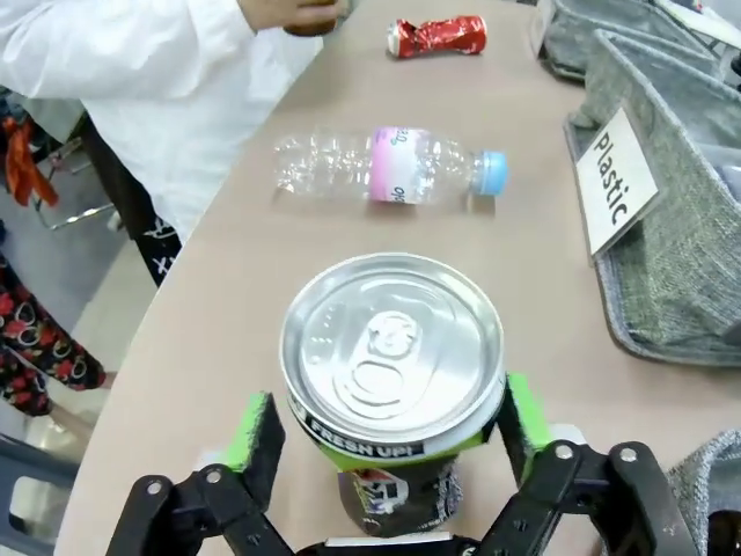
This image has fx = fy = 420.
Were the two exactly the same model, which would appear bigger in this gripper's view, the red can seen at (461, 34) or the silver-ended can seen at (391, 352)? -> The silver-ended can
If a function returns true when its first argument is farther from the camera, does `check(the red can seen at (461, 34), the silver-ended can seen at (391, 352))` return true? -> Yes
